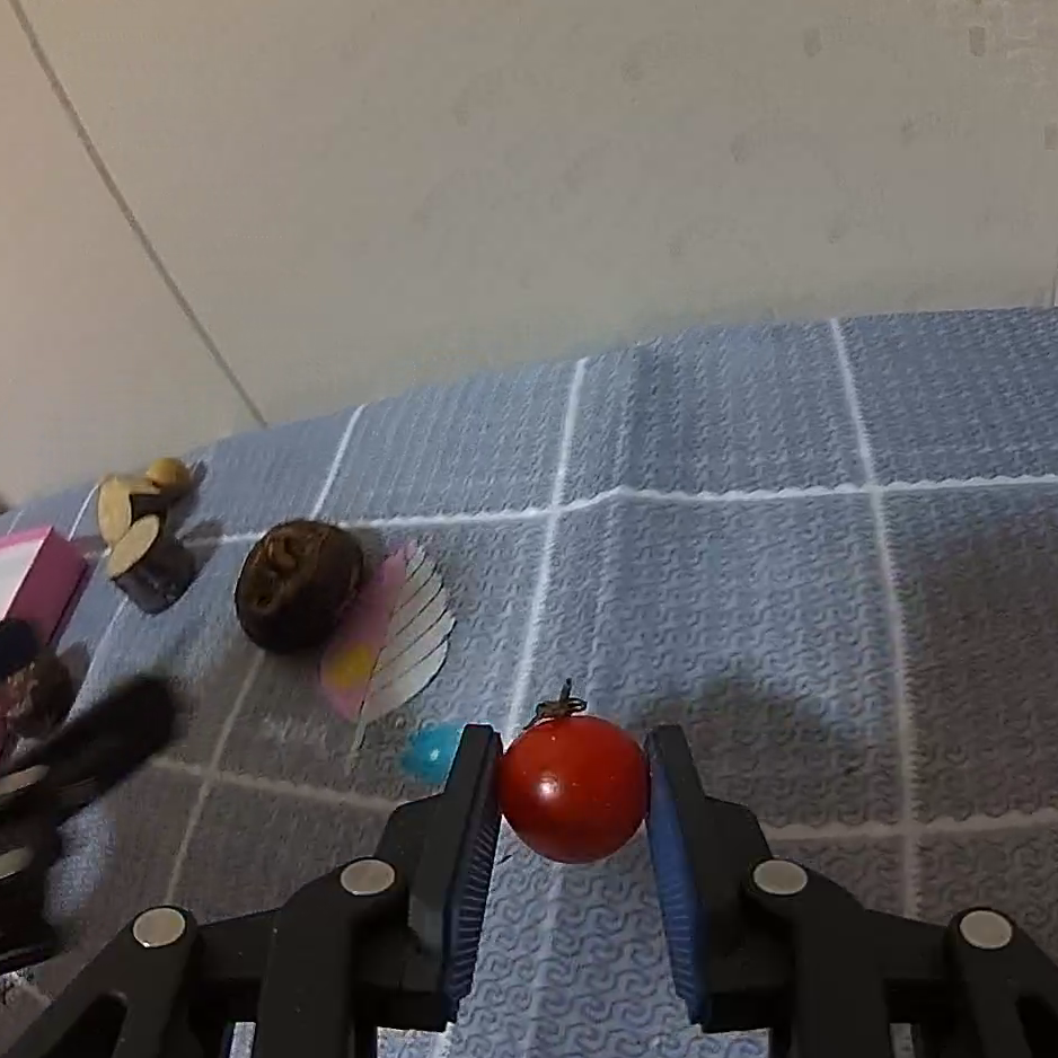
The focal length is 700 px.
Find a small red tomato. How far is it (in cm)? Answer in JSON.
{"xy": [573, 790], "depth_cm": 10.6}
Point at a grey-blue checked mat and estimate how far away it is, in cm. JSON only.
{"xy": [981, 562], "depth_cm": 17.4}
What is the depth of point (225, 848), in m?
0.183
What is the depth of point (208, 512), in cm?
29.9
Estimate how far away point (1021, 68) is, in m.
0.161
